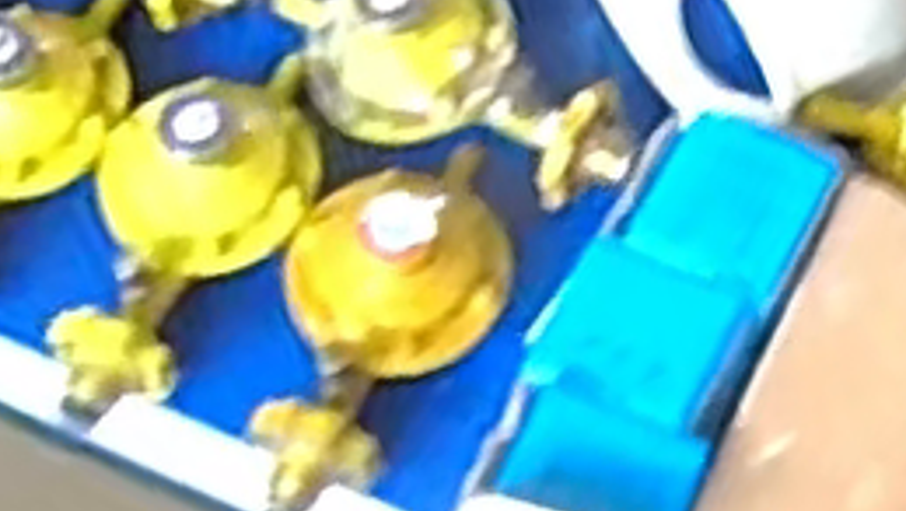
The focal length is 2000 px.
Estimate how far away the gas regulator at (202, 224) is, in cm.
77.4
